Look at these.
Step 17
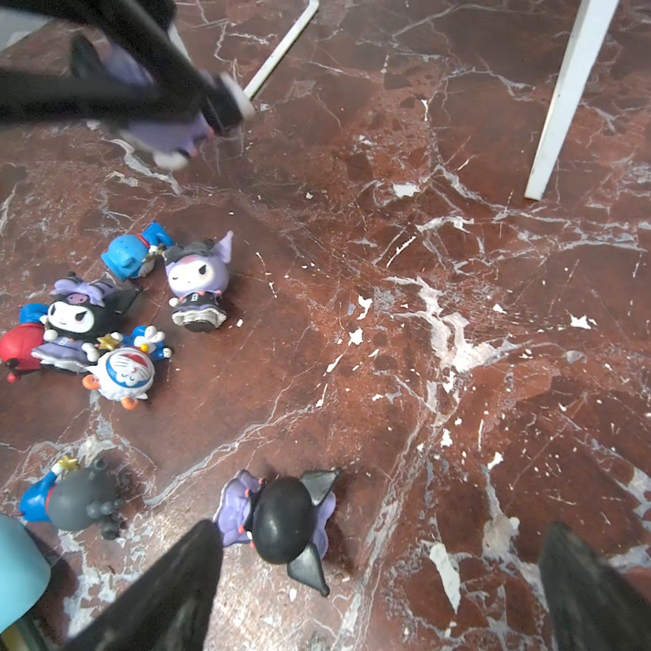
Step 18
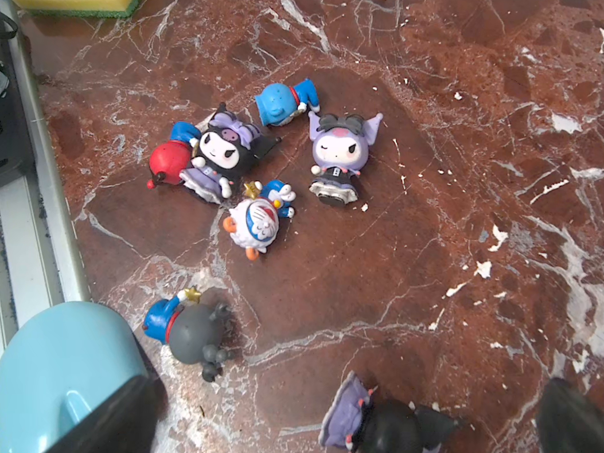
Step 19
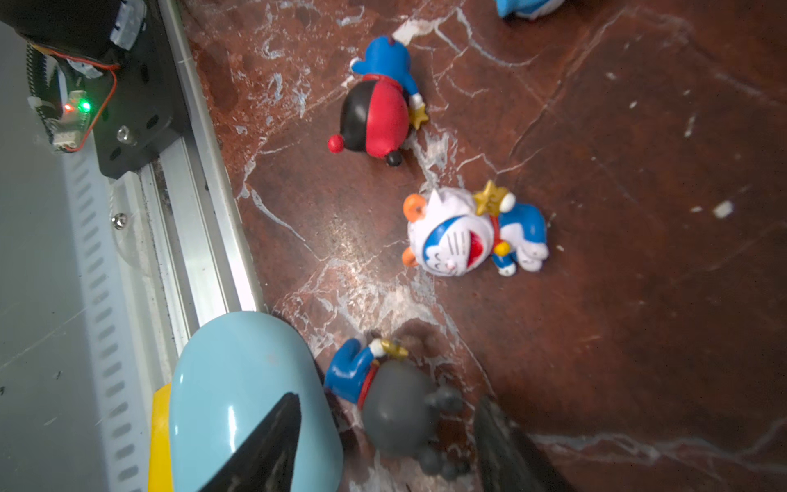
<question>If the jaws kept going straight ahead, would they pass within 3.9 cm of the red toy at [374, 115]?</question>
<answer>no</answer>
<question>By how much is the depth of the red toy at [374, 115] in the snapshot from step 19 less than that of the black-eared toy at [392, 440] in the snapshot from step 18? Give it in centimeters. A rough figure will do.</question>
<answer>7</answer>
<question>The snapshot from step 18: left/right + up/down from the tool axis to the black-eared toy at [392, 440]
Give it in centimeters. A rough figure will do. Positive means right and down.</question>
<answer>(2, 10)</answer>
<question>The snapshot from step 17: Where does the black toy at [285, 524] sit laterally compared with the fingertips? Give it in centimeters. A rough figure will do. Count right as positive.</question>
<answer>-4</answer>
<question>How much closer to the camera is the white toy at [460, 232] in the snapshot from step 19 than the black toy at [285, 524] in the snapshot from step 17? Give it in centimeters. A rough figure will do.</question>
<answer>9</answer>
